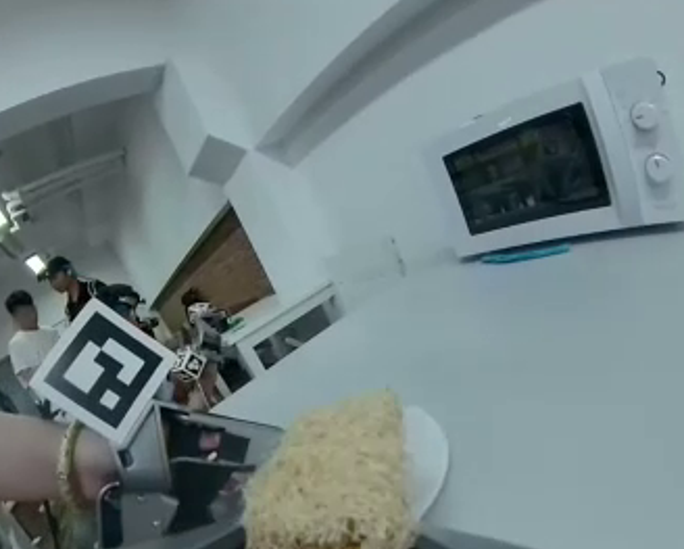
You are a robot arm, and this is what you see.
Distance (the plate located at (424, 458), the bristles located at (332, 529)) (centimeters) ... 13.4
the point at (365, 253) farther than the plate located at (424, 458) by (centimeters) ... 93.5
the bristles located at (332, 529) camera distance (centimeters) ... 6.8
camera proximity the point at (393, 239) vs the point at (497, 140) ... point at (497, 140)
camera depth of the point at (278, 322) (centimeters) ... 117.5
